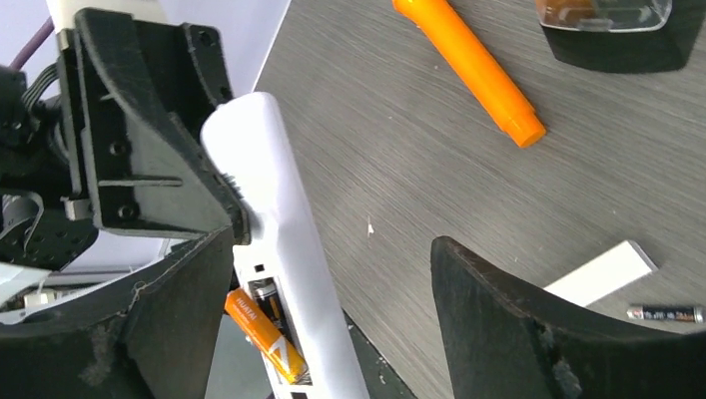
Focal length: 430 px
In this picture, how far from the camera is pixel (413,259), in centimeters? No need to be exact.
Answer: 45
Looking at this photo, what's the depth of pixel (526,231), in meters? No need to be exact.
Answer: 0.38
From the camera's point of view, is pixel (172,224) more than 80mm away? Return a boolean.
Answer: true
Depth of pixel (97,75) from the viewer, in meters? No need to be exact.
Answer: 0.19
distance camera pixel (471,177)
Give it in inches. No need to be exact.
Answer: 16
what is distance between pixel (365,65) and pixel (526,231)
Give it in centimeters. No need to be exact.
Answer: 27
